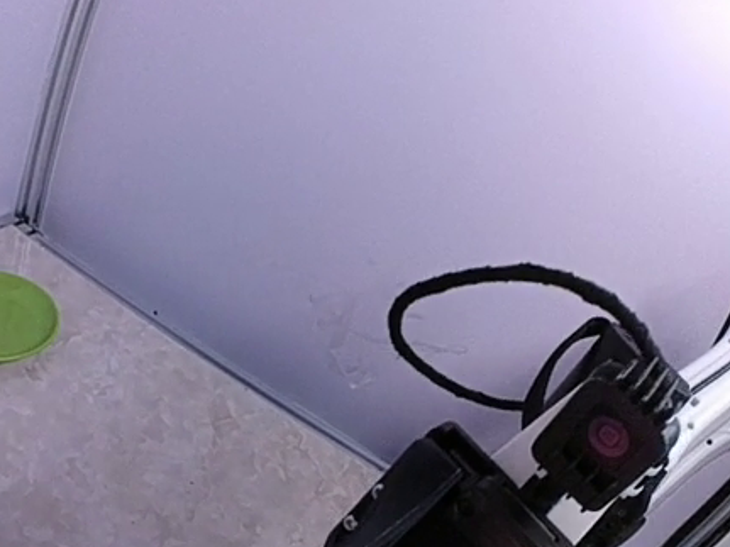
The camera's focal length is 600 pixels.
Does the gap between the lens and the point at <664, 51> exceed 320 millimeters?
yep
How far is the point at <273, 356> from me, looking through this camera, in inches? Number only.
29.7
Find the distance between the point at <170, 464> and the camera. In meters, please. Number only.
0.529
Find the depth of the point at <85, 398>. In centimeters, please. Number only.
54.3
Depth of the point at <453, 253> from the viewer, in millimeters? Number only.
650
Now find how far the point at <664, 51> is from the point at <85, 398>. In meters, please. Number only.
0.675
